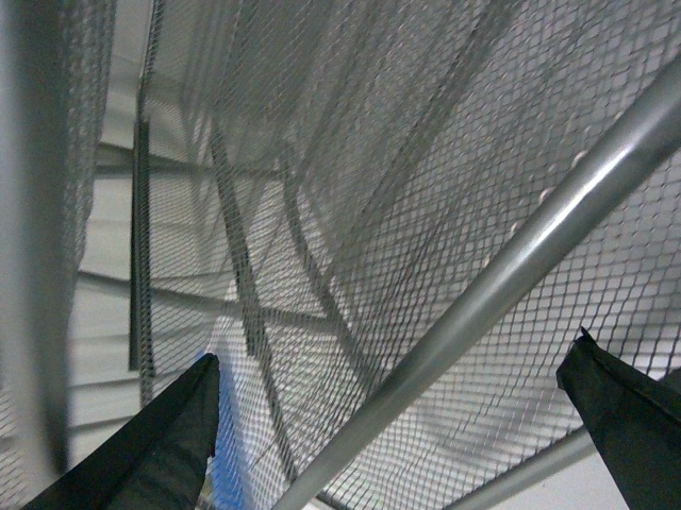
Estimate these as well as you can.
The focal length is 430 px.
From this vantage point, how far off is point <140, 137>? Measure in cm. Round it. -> 31 centimetres
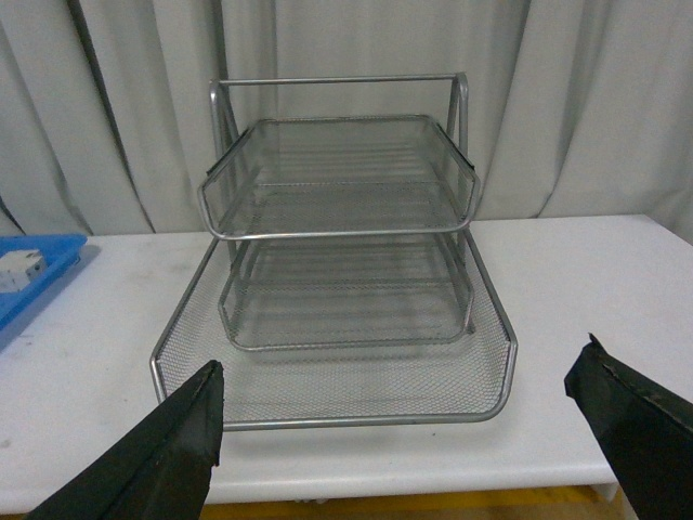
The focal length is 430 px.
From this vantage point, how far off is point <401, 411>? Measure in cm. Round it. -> 29 centimetres
